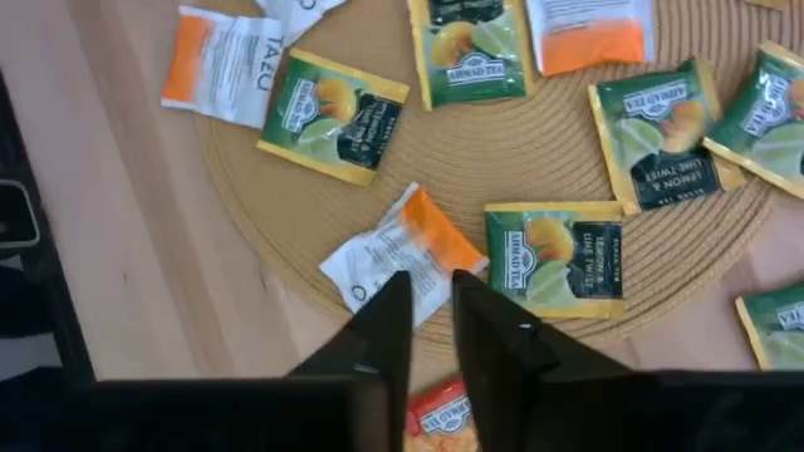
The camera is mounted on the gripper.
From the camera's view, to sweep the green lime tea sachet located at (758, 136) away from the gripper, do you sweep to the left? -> No.
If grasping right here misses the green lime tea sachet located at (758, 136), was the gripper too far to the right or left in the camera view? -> Left.
